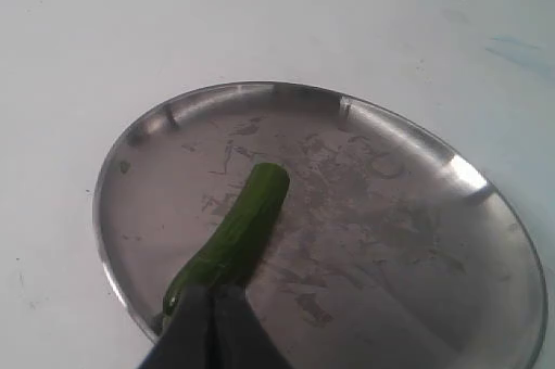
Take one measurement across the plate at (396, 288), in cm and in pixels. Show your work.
True size ~ 25.3 cm
Edges: (110, 152), (540, 344)
Size in pixels = sqrt((540 - 110)**2 + (344 - 152)**2) = 471 px
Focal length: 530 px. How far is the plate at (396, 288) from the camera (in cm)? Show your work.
Distance from the camera = focal length * true size / size in pixels = 530 * 25.3 / 471 = 28.5 cm
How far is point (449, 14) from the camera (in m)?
0.593
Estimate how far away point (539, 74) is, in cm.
51.8
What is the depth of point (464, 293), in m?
0.295
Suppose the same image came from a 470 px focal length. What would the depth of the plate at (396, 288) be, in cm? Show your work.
Distance from the camera = focal length * true size / size in pixels = 470 * 25.3 / 471 = 25.2 cm
